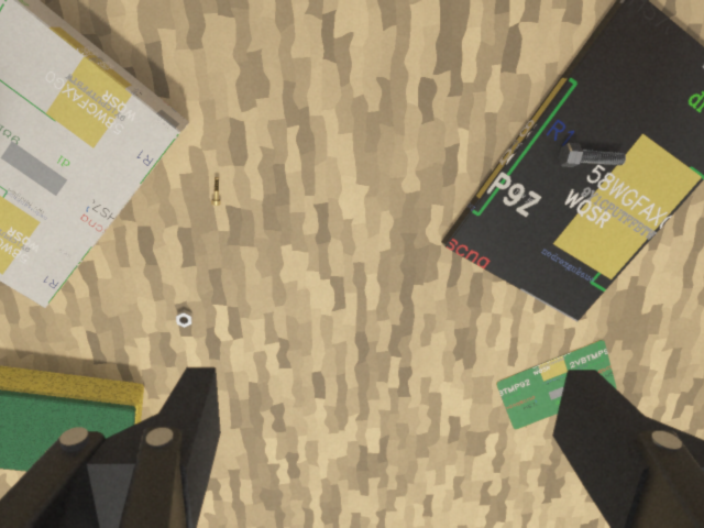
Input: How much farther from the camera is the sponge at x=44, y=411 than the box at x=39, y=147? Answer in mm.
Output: 69 mm
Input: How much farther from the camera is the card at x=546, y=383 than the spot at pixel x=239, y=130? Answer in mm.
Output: 110 mm
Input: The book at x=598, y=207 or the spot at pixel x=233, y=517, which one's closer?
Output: the book at x=598, y=207
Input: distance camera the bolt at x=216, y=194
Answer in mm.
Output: 316 mm
